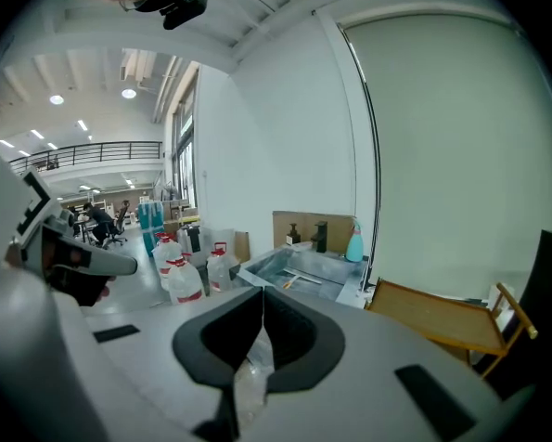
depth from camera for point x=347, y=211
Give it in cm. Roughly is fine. The camera is 75 cm from point x=347, y=211.
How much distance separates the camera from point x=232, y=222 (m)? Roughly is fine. I'd say 1.52 m.
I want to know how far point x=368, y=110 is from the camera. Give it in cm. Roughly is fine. Depth: 57 cm.
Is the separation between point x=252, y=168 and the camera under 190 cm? Yes.
